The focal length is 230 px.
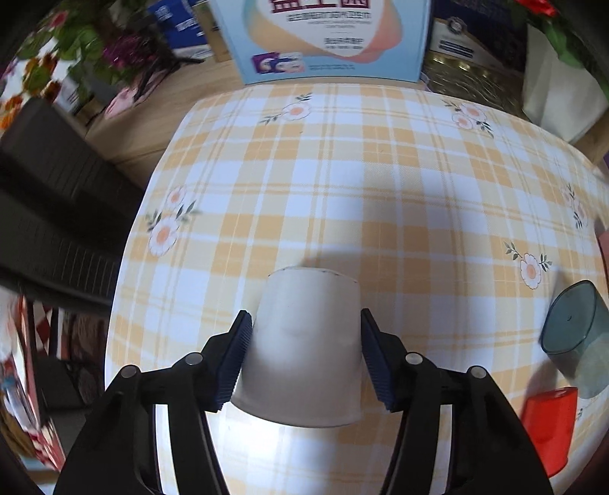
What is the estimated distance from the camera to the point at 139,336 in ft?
0.509

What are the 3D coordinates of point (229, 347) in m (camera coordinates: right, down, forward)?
(-0.029, 0.037, 0.084)

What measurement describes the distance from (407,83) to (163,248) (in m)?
0.371

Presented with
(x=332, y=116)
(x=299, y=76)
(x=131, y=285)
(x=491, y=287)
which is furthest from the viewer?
(x=299, y=76)

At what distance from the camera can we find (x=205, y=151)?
211 mm

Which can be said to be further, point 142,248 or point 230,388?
point 142,248

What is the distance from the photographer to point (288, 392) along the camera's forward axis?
7.8cm

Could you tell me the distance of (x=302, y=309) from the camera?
9.5 centimetres

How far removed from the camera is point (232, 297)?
0.511ft

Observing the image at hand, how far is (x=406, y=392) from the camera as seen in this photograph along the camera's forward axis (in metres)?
0.062

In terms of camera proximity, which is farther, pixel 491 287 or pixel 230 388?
pixel 491 287

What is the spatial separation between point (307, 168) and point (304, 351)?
145 millimetres

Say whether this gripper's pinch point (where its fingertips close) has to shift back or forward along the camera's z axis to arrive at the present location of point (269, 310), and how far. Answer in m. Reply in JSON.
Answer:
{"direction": "back", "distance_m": 0.030}

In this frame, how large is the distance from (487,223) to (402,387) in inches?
6.15

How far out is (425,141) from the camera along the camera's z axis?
17.8 cm

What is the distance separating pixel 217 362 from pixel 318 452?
10.7 cm

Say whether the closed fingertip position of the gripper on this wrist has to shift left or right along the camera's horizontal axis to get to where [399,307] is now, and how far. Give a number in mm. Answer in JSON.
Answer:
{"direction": "right", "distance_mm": 62}

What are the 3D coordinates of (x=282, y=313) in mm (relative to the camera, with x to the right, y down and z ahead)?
(-9, 26, 96)

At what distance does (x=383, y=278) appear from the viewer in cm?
14.6

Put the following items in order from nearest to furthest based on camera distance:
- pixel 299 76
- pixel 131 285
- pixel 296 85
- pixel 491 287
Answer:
1. pixel 491 287
2. pixel 131 285
3. pixel 296 85
4. pixel 299 76

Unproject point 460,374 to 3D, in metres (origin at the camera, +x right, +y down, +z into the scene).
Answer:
(0.060, 0.046, 0.066)

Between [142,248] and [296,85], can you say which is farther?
[296,85]

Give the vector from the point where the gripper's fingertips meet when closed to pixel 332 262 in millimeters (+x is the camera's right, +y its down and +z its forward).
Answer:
(20, -29, 24)

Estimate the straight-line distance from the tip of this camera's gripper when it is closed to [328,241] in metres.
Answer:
0.054

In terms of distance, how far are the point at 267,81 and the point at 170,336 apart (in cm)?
36.2

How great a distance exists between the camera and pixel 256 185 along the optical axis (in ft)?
0.605

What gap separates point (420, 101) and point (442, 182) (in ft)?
0.394
